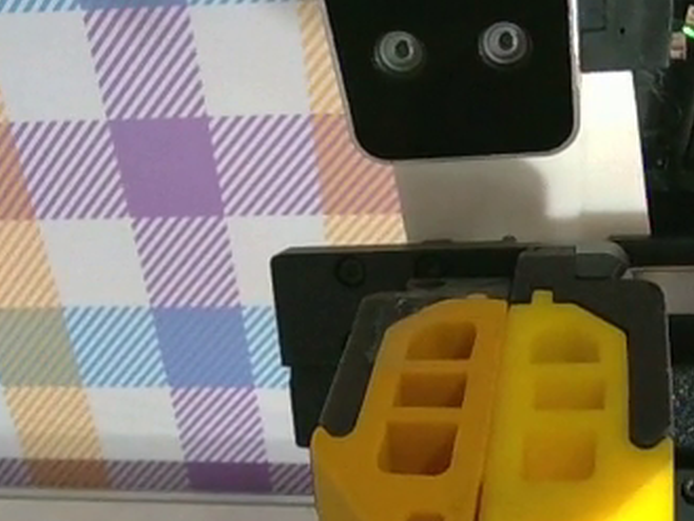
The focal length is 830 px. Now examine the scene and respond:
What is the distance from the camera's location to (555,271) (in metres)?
0.14

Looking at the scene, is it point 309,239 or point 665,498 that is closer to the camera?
point 665,498

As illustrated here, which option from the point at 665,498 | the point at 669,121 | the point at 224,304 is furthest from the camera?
the point at 224,304

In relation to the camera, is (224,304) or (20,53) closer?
(20,53)

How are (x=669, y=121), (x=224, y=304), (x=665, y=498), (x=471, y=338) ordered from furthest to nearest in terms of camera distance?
1. (x=224, y=304)
2. (x=669, y=121)
3. (x=471, y=338)
4. (x=665, y=498)

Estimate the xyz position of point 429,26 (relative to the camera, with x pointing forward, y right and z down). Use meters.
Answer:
(0.145, 0.015, -0.040)

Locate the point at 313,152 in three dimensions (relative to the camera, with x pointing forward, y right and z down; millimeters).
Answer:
(717, -26, -90)

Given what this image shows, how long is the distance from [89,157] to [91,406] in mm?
264

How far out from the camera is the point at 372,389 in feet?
0.40

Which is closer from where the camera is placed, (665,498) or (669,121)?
(665,498)

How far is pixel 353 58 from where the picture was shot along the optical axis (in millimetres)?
153

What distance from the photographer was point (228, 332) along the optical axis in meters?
0.81

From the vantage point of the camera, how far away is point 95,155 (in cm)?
76.1

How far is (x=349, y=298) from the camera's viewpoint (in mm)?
165

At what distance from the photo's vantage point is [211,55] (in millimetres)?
703

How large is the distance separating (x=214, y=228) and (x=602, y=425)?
0.68 m

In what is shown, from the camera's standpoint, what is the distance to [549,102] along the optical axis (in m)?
0.15

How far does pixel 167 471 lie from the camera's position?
0.89 metres

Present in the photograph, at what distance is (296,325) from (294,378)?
0.037ft

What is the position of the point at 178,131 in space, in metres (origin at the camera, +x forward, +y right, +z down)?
(0.736, -0.140, -0.108)

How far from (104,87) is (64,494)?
0.39 metres

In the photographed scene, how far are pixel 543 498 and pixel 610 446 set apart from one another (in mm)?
13

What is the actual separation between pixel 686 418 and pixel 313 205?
0.60 m
